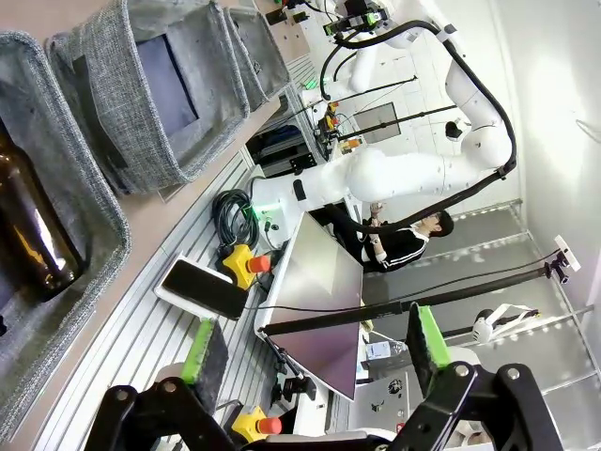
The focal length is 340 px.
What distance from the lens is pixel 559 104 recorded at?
2003 mm

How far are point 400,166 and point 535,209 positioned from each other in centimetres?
327.5

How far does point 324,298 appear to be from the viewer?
40.71 inches

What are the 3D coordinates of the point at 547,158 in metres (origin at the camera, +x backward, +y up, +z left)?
(-2.541, 0.683, -2.292)

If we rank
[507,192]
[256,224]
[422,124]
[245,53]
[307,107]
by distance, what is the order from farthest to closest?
1. [507,192]
2. [422,124]
3. [307,107]
4. [256,224]
5. [245,53]

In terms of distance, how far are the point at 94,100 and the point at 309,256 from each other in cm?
88.1

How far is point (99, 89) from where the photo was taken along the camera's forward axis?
263 mm

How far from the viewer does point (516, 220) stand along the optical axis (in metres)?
3.670

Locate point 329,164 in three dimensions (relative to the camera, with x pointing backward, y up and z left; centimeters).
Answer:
(-89.3, 17.8, -7.3)

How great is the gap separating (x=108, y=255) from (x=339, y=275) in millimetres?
982

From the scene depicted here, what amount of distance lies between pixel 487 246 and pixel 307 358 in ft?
11.557

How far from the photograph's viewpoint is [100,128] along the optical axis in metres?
0.286

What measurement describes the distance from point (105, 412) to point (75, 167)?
0.232m

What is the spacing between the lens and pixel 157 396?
90mm

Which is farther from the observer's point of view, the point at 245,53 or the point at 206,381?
the point at 245,53

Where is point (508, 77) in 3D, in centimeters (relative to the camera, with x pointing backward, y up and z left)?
(-273.5, 155.5, -208.8)

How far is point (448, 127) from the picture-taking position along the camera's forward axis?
255.3 centimetres

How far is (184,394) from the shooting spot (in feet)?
0.295

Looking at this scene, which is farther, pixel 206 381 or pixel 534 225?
pixel 534 225

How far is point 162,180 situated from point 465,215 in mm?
4376

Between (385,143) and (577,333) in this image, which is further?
(385,143)

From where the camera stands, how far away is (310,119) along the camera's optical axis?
73.42 inches

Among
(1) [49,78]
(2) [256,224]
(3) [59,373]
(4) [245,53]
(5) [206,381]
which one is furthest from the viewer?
(2) [256,224]
